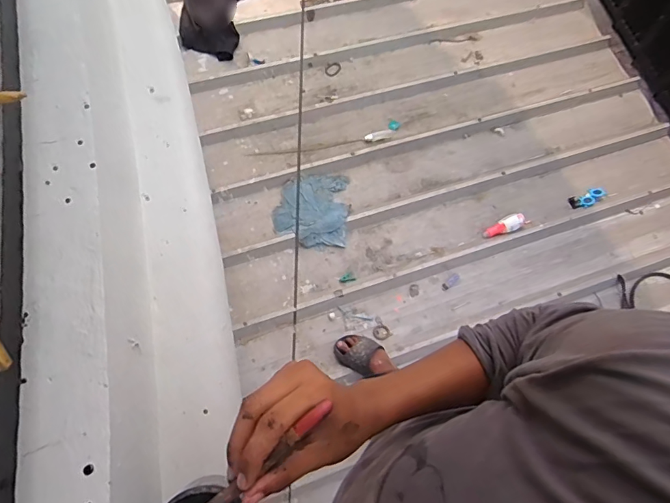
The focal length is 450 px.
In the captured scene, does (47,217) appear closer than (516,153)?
Yes

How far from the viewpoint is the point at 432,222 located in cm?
168.7

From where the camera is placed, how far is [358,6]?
1.989m

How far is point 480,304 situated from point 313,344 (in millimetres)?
623

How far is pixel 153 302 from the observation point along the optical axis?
0.529 m

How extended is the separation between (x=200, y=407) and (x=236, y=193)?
122.8 centimetres

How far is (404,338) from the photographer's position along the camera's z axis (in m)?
1.521

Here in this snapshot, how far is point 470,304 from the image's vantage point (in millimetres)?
1621

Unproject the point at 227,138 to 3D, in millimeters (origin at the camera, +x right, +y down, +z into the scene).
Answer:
(-428, -451, 1781)

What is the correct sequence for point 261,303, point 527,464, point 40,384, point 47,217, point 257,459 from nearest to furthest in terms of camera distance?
point 527,464 → point 257,459 → point 40,384 → point 47,217 → point 261,303

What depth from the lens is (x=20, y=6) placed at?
0.507m

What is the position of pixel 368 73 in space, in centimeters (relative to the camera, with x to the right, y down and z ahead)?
(14.1, -75.1, 188.2)

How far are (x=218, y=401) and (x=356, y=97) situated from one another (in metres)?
1.566

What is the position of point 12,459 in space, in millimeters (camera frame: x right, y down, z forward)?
(-244, 157, 339)

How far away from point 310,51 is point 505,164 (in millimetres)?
937

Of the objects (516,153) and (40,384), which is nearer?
(40,384)

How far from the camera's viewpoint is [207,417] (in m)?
0.495

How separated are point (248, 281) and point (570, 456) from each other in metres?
1.408

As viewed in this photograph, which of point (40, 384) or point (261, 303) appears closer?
point (40, 384)

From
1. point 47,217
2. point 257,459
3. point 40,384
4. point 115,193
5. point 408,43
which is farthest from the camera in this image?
point 408,43

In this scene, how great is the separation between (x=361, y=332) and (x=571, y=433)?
134.5 cm

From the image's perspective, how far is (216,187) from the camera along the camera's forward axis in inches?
65.56

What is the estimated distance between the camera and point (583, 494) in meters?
0.200
